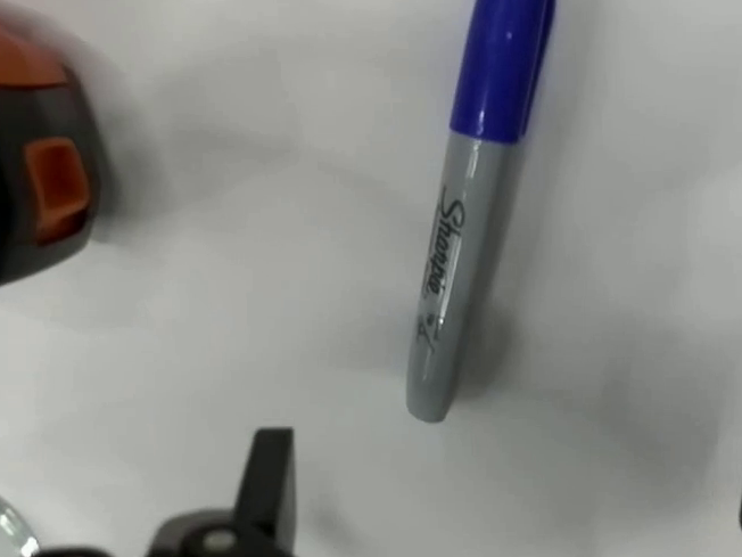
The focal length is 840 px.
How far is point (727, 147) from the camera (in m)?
0.218
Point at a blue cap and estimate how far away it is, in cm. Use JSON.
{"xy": [513, 16], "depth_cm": 20.3}
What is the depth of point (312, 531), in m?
0.280
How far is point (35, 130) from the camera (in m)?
0.201
